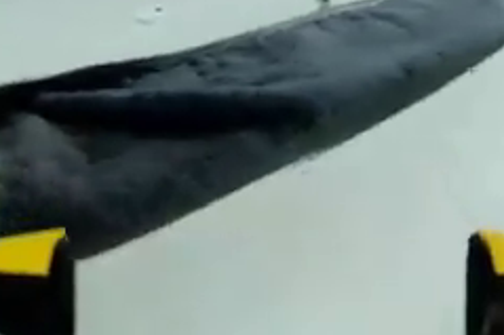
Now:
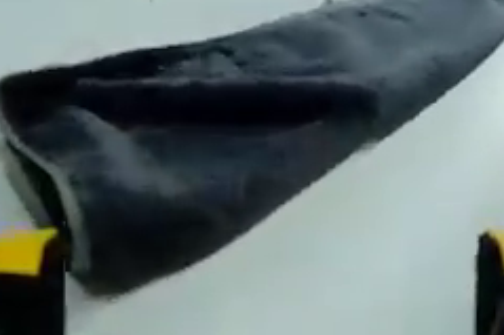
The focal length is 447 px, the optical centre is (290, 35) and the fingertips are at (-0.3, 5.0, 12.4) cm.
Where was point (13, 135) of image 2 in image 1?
out of view
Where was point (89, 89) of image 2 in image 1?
[47, 101]
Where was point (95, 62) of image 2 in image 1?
[57, 76]
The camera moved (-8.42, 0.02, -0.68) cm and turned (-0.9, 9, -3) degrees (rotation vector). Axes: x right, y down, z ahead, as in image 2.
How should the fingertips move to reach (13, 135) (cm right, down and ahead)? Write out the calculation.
Same point in image 1: out of view, so can't triangulate
Depth by eye: about 19.6 cm
Right of the camera: about -14.4 cm
Down from the camera: about 5.2 cm
Offset = (right, down, depth) - fingertips = (-14.4, 5.2, 19.6) - (-0.3, 5.0, 12.4) = (-14.1, 0.2, 7.2) cm
If I closed now, would that point be between the fingertips? no
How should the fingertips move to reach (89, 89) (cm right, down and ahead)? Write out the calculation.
Same point in image 1: (47, 101)
Lens distortion: too large to triangulate
Depth by eye: about 24.6 cm
Right of the camera: about -12.0 cm
Down from the camera: about 3.2 cm
Offset = (right, down, depth) - fingertips = (-12.0, 3.2, 24.6) - (-0.3, 5.0, 12.4) = (-11.7, -1.8, 12.2) cm
If I closed now, would that point be between the fingertips? no
